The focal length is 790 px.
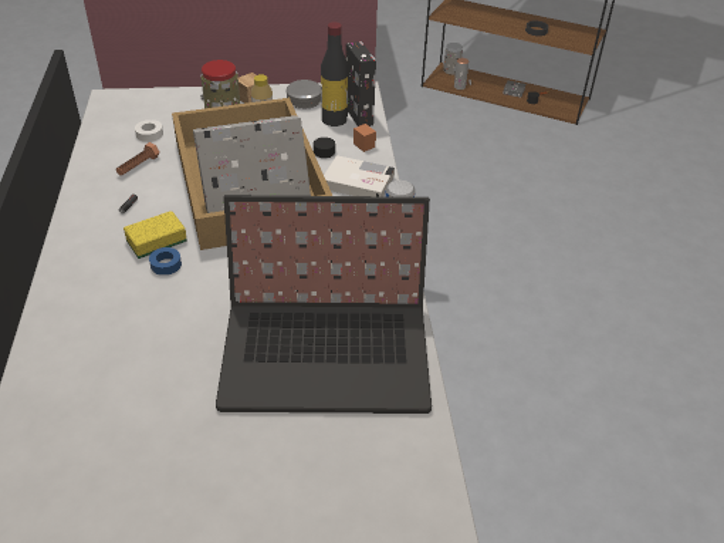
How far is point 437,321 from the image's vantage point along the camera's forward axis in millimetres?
2491

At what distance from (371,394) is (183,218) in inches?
22.64

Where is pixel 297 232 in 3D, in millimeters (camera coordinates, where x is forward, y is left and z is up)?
(1299, 106, 64)

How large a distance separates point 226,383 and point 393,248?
35.1 cm

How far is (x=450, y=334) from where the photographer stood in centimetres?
245.2

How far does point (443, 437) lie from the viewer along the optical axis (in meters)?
1.185

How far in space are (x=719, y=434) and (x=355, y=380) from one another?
4.618 feet

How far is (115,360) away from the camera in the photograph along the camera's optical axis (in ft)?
4.201

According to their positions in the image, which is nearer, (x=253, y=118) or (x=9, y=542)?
(x=9, y=542)

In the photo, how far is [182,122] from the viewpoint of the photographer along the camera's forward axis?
1713 mm

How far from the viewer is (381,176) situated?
1631 millimetres

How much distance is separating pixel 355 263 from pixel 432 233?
4.962 feet

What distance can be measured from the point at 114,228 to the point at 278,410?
56.4cm

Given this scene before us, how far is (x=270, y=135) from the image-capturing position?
151.2 centimetres

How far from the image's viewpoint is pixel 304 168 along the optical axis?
1547 millimetres

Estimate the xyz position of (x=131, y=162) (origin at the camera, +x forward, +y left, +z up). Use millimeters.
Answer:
(1654, 485, 228)

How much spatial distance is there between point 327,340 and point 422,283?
0.624 ft

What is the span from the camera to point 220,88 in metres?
1.783

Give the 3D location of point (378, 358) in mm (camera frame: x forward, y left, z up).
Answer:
(1280, -26, -142)
